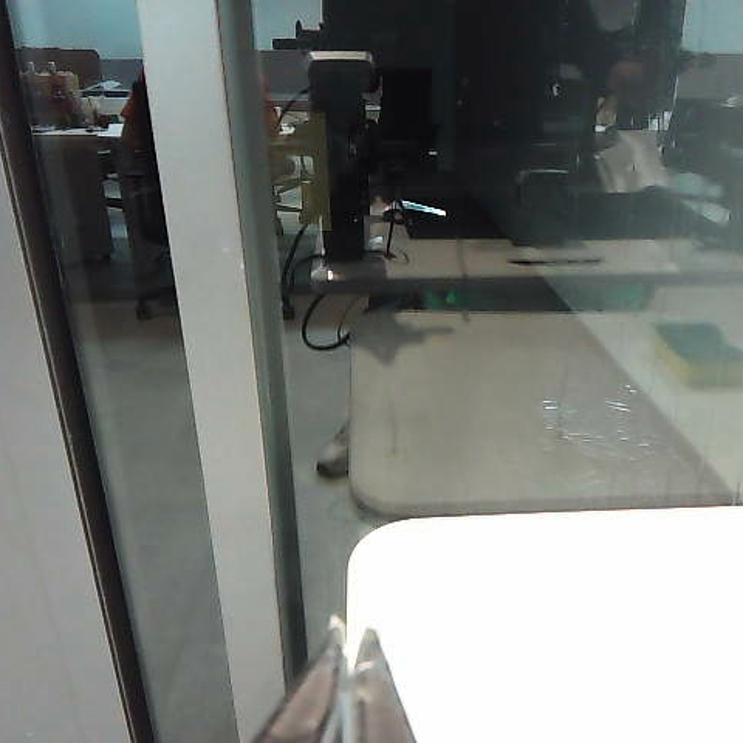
- If a person described the sponge at (701, 353) as being to the left of the pale frame bar at (208, 356) here, did they get it right?
[a] yes [b] no
- b
- If this photo were printed on clear film and viewed from the front, would the sponge at (701, 353) be on the right or left of the pale frame bar at (208, 356)?
[a] left [b] right
- b
